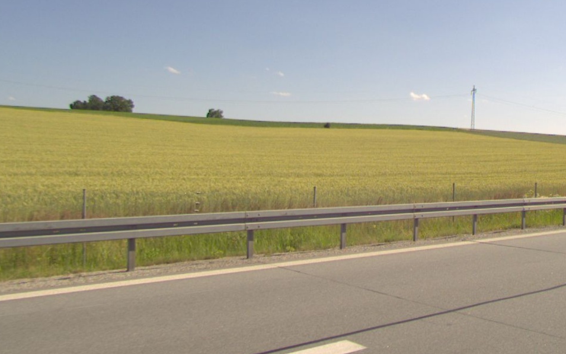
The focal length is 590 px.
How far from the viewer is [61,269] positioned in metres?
10.0

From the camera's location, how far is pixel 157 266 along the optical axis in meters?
9.77

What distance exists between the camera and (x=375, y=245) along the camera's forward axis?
465 inches

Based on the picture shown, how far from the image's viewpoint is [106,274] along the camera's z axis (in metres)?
8.82

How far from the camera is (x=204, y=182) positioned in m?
30.7

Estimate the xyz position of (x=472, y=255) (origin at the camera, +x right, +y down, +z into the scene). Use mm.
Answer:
(3284, 1316, 9882)

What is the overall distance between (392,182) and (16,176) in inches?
819

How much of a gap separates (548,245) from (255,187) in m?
20.7

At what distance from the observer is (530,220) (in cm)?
1619

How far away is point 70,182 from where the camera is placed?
28.5 meters

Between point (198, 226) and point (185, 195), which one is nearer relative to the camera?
point (198, 226)

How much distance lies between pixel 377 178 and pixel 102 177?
17480 mm

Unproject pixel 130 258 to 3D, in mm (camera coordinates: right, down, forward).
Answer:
(-2510, 1316, 10433)

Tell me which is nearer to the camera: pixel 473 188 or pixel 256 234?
pixel 256 234

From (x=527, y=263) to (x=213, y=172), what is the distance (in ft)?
98.1

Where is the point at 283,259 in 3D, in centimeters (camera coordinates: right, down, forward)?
(3, 129, 975)

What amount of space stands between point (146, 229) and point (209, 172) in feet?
93.0

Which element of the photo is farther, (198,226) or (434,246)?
(434,246)

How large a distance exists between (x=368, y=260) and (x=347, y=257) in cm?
41

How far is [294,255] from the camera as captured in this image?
10.3 m

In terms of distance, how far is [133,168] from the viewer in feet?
130

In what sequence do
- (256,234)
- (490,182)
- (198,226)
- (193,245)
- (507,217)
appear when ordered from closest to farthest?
(198,226) < (193,245) < (256,234) < (507,217) < (490,182)

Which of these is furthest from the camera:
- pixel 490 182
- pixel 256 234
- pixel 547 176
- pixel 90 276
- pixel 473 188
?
pixel 547 176
